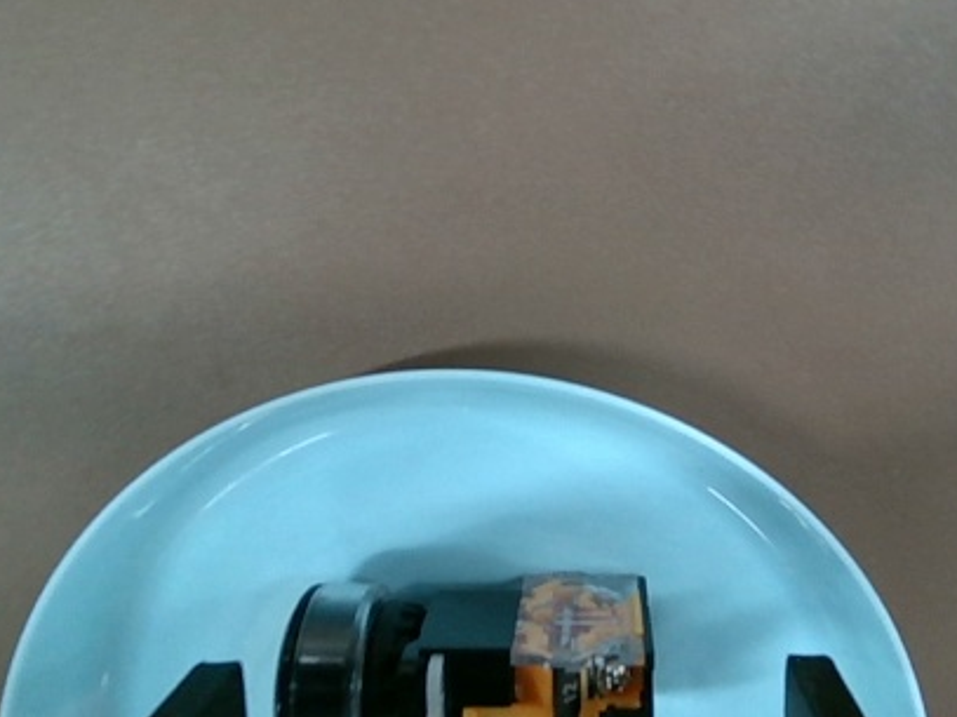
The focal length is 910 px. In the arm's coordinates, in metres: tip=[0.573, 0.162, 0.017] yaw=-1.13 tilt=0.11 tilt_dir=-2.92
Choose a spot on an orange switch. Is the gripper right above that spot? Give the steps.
Orange switch: at (490, 692)
Spot straight below the gripper: (521, 676)
Error right in the picture ≈ -0.005 m
Error up in the picture ≈ 0.000 m
Picture right, in the arm's axes = (cos(yaw), sin(yaw)) = (cos(-1.13), sin(-1.13)) = (0.427, -0.904)
Picture up, in the arm's axes = (-sin(yaw), cos(yaw)) = (0.904, 0.427)
Move = error right × picture right + error up × picture up = -0.005 × (0.427, -0.904) + 0.000 × (0.904, 0.427) = (-0.002, 0.005) m
New position = tip + move = (0.573, 0.162) + (-0.002, 0.005) = (0.571, 0.167) m
Length of the move = √((-0.002)² + 0.005²) = 0.005 m
Lined up (within 0.02 m)? 0.005 < 0.02, so yes
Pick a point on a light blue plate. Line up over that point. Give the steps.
Light blue plate: at (175, 537)
Spot straight below the gripper: (521, 676)
Error right in the picture ≈ -0.074 m
Error up in the picture ≈ 0.016 m
Picture right, in the arm's axes = (cos(yaw), sin(yaw)) = (cos(-1.13), sin(-1.13)) = (0.427, -0.904)
Picture up, in the arm's axes = (-sin(yaw), cos(yaw)) = (0.904, 0.427)
Move = error right × picture right + error up × picture up = -0.074 × (0.427, -0.904) + 0.016 × (0.904, 0.427) = (-0.017, 0.074) m
New position = tip + move = (0.573, 0.162) + (-0.017, 0.074) = (0.556, 0.236) m
Length of the move = √((-0.017)² + 0.074²) = 0.076 m
Lined up before the move (within 0.02 m)? 0.076 ≥ 0.02, so no
